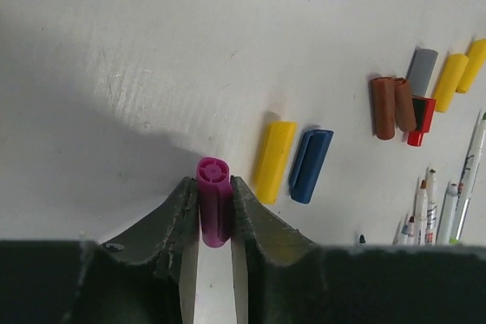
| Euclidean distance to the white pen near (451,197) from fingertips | 273 mm |
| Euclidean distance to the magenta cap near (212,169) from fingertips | 30 mm |
